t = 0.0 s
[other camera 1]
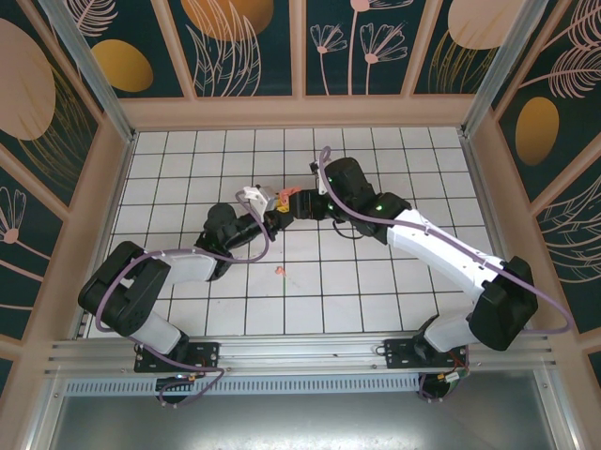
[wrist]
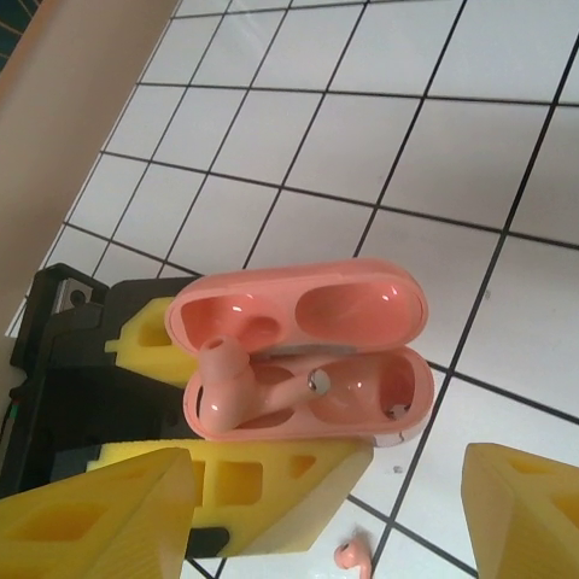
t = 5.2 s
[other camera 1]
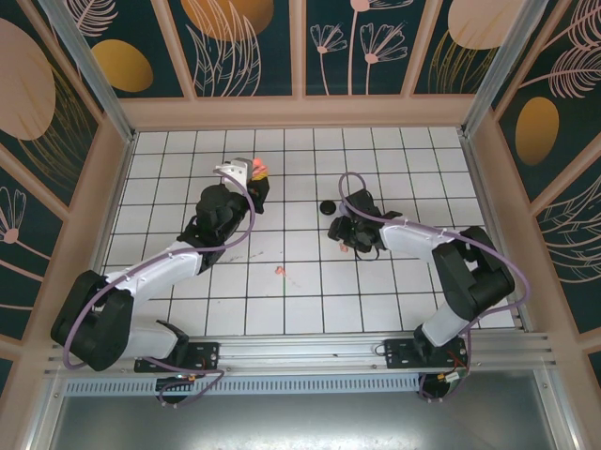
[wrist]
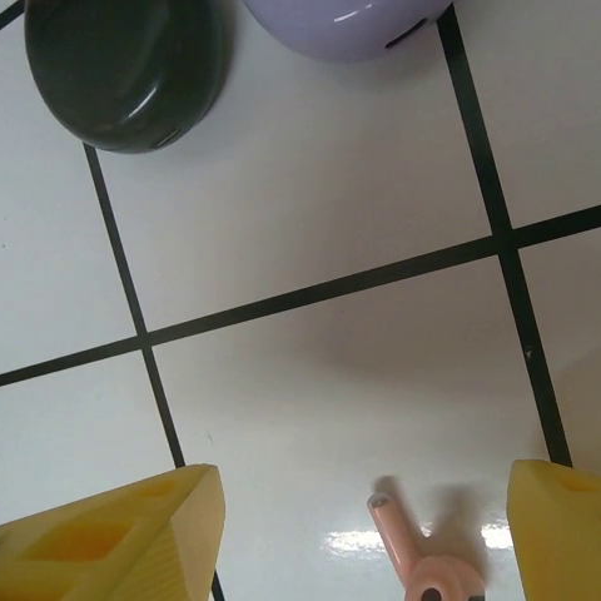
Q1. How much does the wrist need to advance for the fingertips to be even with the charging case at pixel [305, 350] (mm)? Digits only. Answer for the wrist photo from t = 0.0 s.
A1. 28

